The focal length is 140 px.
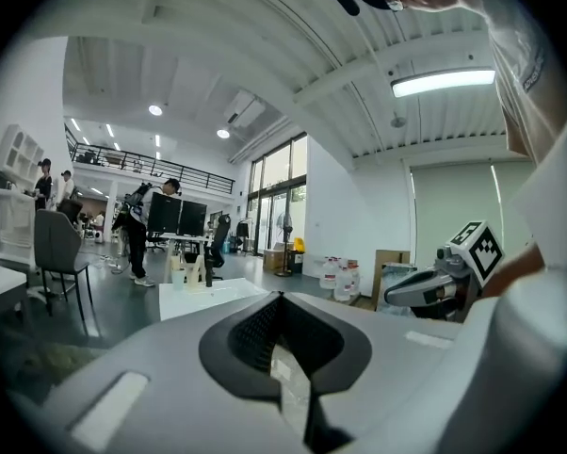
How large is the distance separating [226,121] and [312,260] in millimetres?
6317

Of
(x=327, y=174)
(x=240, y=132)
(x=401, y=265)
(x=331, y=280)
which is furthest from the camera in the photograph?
(x=240, y=132)

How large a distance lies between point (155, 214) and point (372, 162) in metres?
3.689

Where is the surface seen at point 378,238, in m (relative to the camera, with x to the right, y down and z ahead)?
(1.782, 0.223, 2.398)

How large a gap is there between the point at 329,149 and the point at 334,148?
10.1 centimetres

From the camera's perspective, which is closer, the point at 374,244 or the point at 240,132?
the point at 374,244

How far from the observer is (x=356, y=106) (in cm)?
144.6

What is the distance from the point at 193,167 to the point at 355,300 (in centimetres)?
770.4

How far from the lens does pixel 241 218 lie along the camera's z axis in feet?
20.145

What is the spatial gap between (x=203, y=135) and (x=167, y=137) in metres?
1.706

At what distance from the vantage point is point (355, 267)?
2.223 meters

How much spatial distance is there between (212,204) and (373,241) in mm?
7114

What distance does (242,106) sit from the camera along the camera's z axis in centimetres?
391.7

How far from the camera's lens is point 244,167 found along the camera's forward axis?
6.710 meters

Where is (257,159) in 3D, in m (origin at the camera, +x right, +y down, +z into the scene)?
(-1.251, -3.286, 6.462)

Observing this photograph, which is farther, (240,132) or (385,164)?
(240,132)

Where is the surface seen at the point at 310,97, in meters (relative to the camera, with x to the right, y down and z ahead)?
(0.314, -1.486, 1.279)

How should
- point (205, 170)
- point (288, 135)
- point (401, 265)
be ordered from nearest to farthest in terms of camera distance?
1. point (401, 265)
2. point (288, 135)
3. point (205, 170)

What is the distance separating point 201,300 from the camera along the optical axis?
61.8cm

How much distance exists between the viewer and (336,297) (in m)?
2.036

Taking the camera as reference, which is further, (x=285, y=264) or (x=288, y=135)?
(x=288, y=135)

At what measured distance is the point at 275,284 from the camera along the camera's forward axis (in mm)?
2443

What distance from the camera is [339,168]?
10.212 feet
